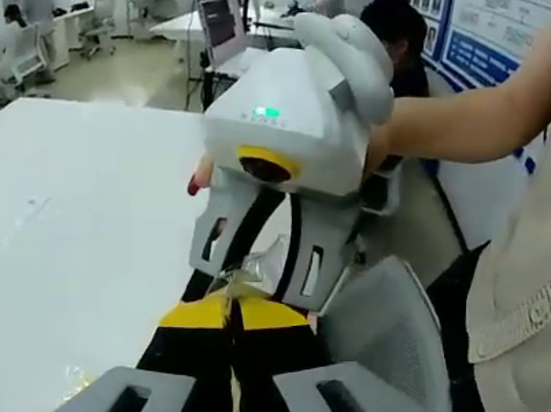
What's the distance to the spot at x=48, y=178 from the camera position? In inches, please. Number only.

20.6

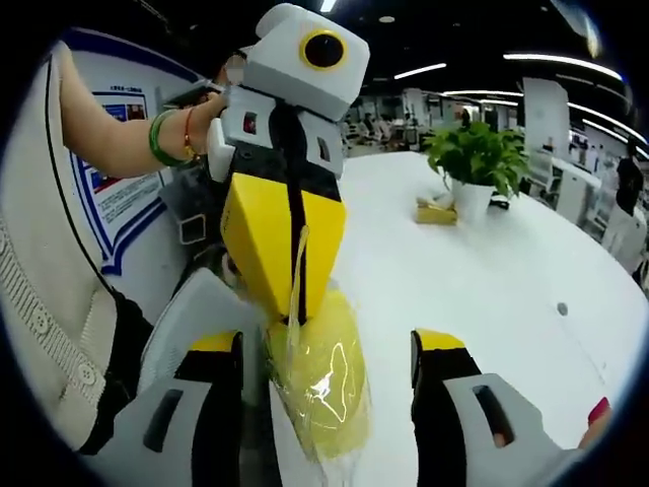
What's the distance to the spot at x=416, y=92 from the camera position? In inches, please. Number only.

157.3

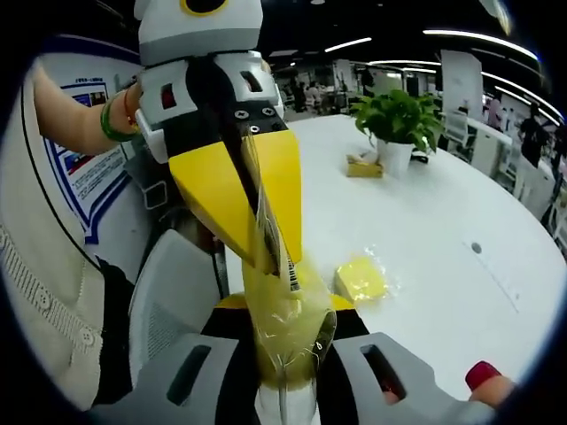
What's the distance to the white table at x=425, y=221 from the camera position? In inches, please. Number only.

16.0

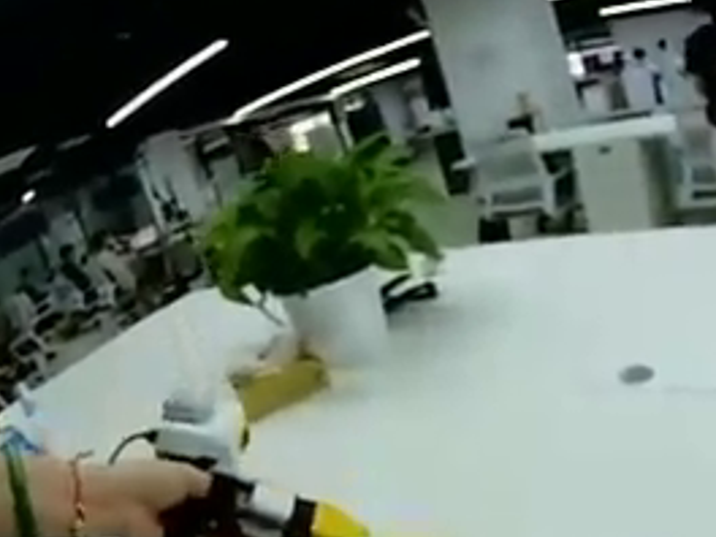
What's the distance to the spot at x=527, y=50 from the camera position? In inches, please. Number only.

198.1

